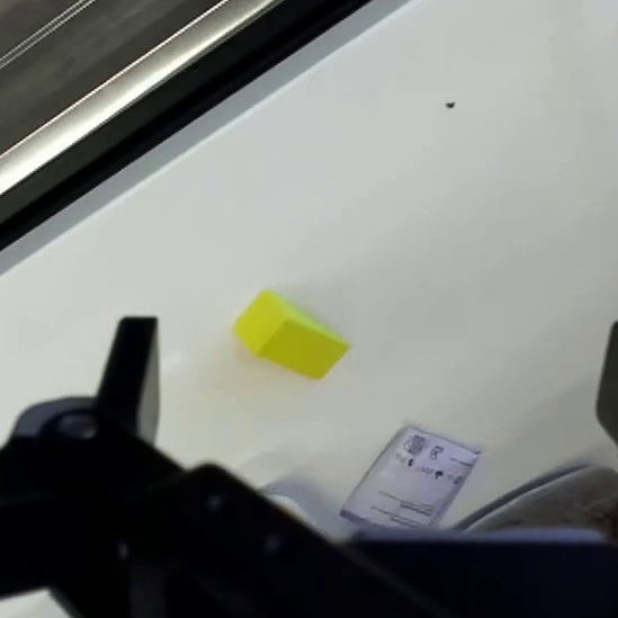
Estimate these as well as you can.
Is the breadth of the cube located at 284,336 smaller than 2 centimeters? no
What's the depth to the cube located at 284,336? About 44.5 centimeters from the camera.
